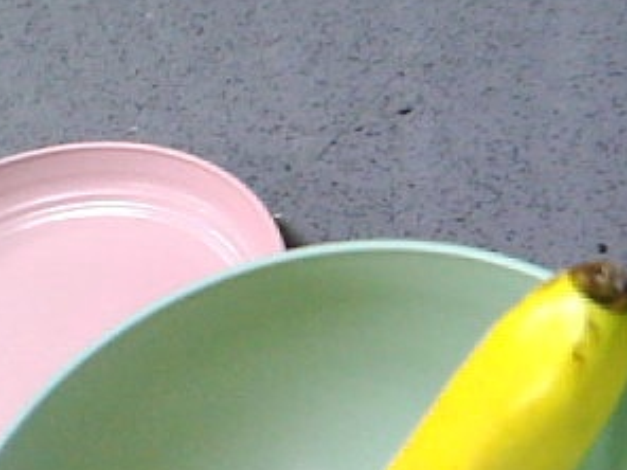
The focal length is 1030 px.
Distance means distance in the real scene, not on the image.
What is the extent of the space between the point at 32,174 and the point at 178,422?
19.6 centimetres

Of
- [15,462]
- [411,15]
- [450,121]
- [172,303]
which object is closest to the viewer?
[15,462]

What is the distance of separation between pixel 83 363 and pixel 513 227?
0.663 ft

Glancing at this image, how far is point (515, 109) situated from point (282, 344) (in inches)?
8.66

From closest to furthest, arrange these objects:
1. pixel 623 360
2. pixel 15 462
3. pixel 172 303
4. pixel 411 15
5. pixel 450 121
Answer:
pixel 623 360
pixel 15 462
pixel 172 303
pixel 450 121
pixel 411 15

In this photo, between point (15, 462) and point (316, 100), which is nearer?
point (15, 462)

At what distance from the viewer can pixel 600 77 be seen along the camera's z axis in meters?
0.492

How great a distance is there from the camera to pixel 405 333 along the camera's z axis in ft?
1.016

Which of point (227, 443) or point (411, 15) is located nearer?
point (227, 443)

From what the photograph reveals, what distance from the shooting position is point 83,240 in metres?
0.461

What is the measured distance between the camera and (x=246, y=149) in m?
0.497

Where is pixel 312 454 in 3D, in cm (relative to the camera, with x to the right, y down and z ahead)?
(0.0, 7.0, 32.8)

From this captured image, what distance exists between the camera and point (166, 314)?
305 mm

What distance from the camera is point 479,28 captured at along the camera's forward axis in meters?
0.536

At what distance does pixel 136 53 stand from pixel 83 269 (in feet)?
0.542

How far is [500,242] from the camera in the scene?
0.426 metres

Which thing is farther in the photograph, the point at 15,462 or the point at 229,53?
the point at 229,53

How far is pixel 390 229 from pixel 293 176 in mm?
60

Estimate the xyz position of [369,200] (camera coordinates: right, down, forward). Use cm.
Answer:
(2.5, -1.5, 45.8)

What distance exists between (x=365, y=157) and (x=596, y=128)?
107mm

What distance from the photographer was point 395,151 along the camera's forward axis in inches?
18.82

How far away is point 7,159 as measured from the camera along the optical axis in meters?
0.472

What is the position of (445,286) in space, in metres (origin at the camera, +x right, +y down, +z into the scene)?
(0.038, 0.015, 0.299)
